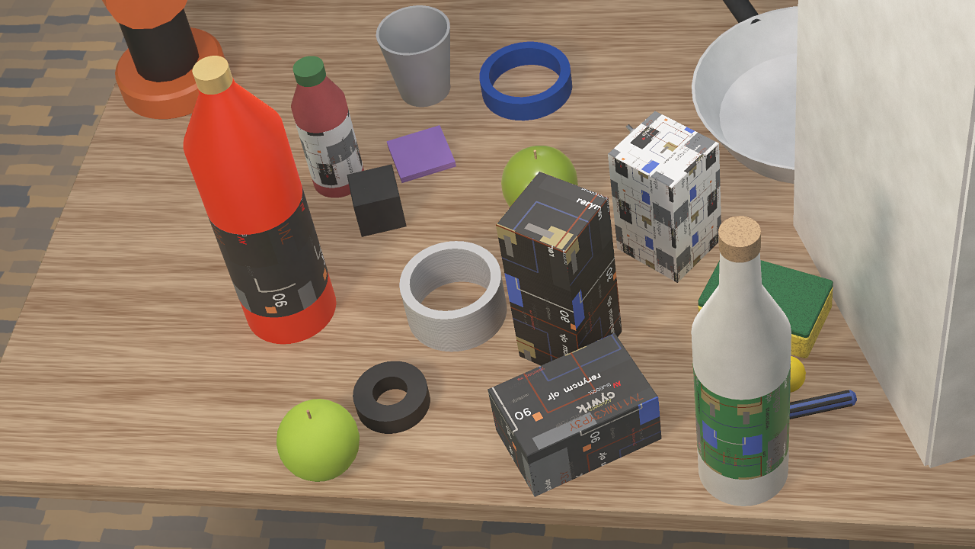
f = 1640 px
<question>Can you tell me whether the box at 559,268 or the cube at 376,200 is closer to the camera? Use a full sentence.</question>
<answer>Between the box at 559,268 and the cube at 376,200, the one more in the foreground is the box.</answer>
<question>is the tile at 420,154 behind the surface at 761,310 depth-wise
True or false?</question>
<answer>True</answer>
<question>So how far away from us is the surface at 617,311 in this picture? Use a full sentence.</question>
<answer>Looking through the camera, the surface at 617,311 is about 148 cm away.</answer>
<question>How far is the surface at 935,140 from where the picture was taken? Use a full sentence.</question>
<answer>The surface at 935,140 lies at roughly 115 cm from the camera.</answer>
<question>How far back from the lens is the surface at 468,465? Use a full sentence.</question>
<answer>Seen from the camera, the surface at 468,465 lies at a depth of 143 cm.</answer>
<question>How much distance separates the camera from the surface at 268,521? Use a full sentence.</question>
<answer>The estimated depth of the surface at 268,521 from the camera is 251 cm.</answer>
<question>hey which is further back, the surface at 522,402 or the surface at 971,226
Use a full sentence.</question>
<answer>Given the surface at 522,402 and the surface at 971,226, the farther one from the lens is the surface at 522,402.</answer>
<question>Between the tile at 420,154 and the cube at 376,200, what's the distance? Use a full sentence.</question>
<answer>A string stretched from the tile at 420,154 to the cube at 376,200 would measure 11 cm.</answer>
